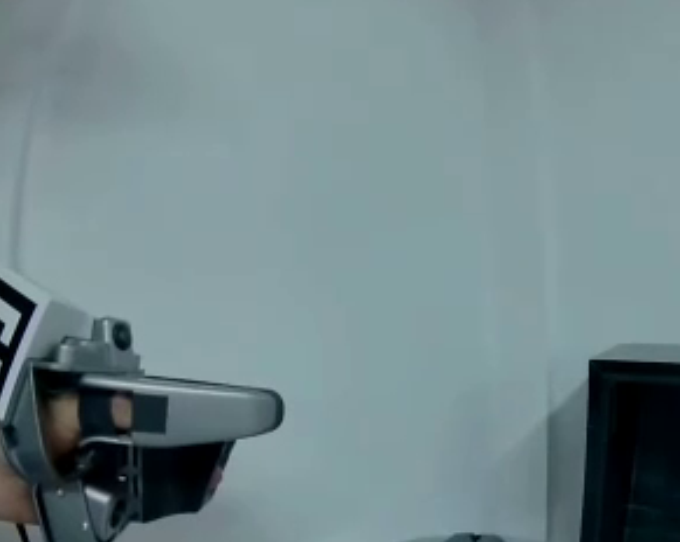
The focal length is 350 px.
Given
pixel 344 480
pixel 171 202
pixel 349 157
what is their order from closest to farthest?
1. pixel 171 202
2. pixel 344 480
3. pixel 349 157

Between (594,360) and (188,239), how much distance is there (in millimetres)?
590

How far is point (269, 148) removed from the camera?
0.57 metres

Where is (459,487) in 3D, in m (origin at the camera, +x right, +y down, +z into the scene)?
(0.252, 0.504, 0.693)

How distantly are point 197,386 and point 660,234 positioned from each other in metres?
0.88

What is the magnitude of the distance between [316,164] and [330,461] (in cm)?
48.7

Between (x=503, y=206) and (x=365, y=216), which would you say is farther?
(x=503, y=206)

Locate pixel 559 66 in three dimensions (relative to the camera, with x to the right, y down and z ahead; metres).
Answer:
(0.526, -0.597, 0.820)

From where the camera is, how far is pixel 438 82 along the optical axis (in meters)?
0.85

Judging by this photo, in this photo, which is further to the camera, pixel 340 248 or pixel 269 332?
pixel 340 248

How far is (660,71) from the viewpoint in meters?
0.61

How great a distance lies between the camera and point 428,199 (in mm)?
774

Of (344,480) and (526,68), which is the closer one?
(344,480)

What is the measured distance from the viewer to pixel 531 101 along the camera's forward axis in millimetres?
854

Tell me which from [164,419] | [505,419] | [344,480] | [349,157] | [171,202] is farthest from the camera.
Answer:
[505,419]

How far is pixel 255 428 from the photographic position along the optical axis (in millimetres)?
191

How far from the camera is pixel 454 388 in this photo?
0.74 meters

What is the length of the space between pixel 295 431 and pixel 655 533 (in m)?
0.82

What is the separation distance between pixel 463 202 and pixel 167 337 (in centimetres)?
68.5

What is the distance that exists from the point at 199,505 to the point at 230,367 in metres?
0.28

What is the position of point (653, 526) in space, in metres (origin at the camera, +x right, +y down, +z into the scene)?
(0.663, 0.553, 0.427)

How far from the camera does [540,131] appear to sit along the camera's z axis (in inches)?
32.92

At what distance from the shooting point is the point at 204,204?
496 millimetres
